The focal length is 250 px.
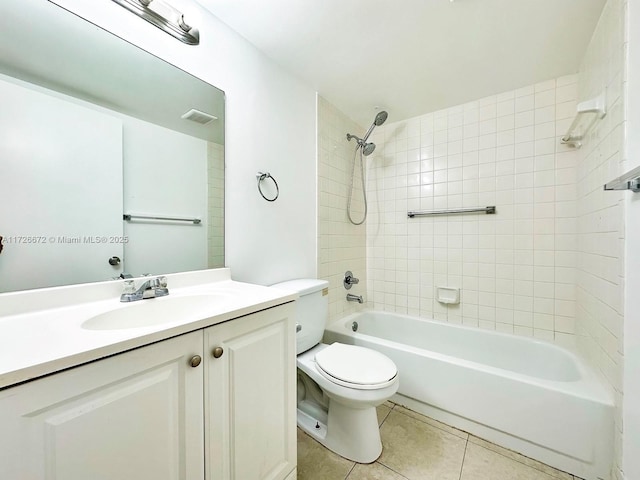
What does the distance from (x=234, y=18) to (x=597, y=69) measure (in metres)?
1.84

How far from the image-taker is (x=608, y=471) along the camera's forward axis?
109 cm

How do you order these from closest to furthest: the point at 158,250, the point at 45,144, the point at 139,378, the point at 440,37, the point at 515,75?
1. the point at 139,378
2. the point at 45,144
3. the point at 158,250
4. the point at 440,37
5. the point at 515,75

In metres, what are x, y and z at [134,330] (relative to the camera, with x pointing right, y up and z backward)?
(-0.43, -0.21, -0.60)

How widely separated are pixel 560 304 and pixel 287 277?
180 cm

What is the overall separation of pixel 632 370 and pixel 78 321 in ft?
6.04

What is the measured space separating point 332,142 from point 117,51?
138cm

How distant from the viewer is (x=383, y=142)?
237 centimetres

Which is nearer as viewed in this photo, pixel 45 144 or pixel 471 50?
pixel 45 144

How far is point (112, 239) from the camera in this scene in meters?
0.95

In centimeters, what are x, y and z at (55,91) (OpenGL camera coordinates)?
(-87, 49, -84)

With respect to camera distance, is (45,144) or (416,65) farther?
(416,65)

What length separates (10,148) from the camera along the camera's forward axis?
748 millimetres

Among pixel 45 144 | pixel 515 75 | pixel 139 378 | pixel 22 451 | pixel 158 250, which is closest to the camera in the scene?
pixel 22 451

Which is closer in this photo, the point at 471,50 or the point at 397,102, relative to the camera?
the point at 471,50

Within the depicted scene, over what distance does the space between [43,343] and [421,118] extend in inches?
99.1

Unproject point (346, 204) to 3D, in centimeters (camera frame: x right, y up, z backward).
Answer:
(23, 31, -220)

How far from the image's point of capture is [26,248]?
0.78 metres

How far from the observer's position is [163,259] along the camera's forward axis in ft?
3.60

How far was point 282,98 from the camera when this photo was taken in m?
1.62

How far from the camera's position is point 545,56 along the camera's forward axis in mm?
1476

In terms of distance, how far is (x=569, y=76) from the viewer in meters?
1.63

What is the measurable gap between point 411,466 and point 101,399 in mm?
1349
